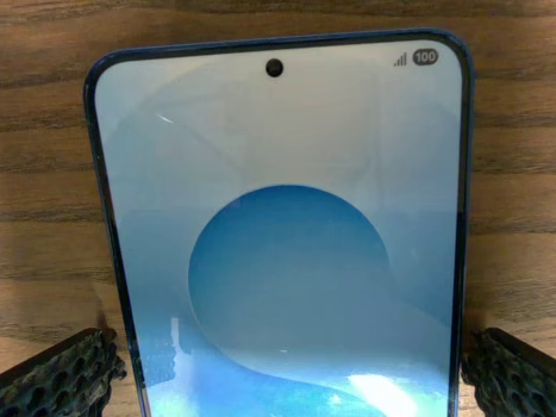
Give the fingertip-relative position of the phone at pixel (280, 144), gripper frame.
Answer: To get to the phone: 0mm left, 51mm up and 5mm forward.
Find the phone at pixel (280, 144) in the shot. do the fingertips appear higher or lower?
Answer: The fingertips are lower in the shot.
